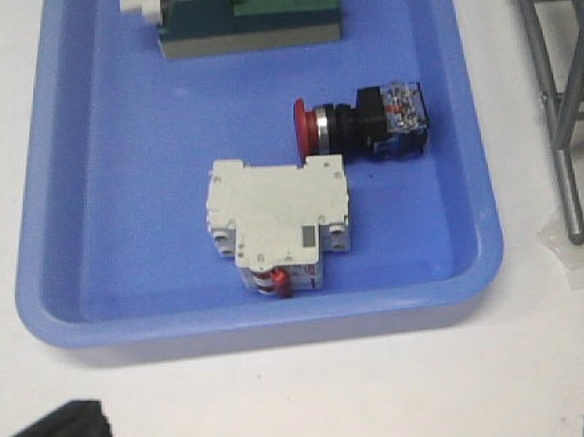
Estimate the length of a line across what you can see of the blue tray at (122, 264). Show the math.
True size: about 26.2 cm
Opposite edges: (27, 172), (487, 172)
Size in the image = 487 - 27 = 460 px
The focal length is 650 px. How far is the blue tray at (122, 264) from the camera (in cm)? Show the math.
Distance from the camera = focal length * true size / size in the image = 650 * 26.2 / 460 = 37.0 cm
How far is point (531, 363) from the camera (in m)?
0.354
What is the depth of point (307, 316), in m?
0.336
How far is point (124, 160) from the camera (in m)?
0.411
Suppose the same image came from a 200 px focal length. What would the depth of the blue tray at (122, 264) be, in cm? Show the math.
Distance from the camera = focal length * true size / size in the image = 200 * 26.2 / 460 = 11.4 cm
